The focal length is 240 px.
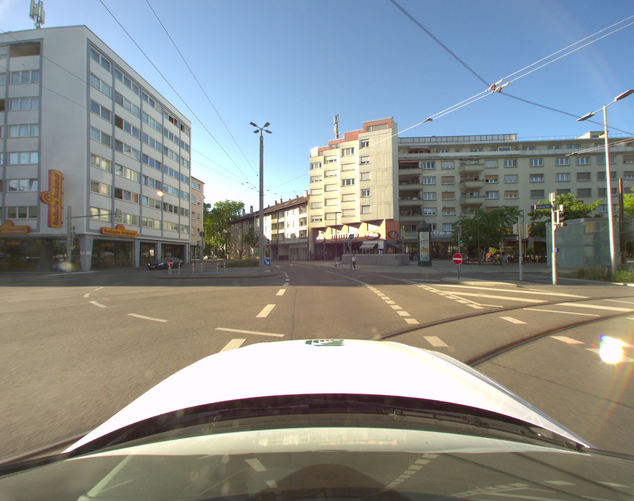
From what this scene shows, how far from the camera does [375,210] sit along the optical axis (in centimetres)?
3926

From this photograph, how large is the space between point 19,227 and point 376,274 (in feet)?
118

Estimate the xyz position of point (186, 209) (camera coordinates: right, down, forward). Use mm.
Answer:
(-23202, -6804, 40752)

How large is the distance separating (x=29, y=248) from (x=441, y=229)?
54.5 m

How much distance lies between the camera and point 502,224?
92.4 ft

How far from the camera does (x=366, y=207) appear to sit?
39770 millimetres

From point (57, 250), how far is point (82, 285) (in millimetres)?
18270

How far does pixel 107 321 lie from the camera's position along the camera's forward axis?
5.60m

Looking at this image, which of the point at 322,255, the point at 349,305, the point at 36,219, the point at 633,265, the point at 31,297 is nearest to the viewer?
the point at 349,305

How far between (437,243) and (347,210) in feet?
55.2

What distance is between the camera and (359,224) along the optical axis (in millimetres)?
42577

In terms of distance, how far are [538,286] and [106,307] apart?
16.9m

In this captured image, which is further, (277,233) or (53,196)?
(277,233)

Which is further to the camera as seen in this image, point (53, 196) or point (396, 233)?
point (396, 233)

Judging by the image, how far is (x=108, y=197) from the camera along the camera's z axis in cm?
2711

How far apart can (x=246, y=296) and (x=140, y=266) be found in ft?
117

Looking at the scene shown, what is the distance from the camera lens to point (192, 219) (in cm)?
4345

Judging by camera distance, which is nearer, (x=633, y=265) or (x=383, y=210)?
(x=633, y=265)

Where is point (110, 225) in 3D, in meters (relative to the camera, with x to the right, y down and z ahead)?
(-23.93, -2.68, 26.91)

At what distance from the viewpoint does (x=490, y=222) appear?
92.5ft

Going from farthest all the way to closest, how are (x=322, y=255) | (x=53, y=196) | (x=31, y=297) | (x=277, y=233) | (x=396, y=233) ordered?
1. (x=277, y=233)
2. (x=322, y=255)
3. (x=396, y=233)
4. (x=53, y=196)
5. (x=31, y=297)

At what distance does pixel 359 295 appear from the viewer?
8962mm

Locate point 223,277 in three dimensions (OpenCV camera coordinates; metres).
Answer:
(-7.58, 2.15, 18.28)
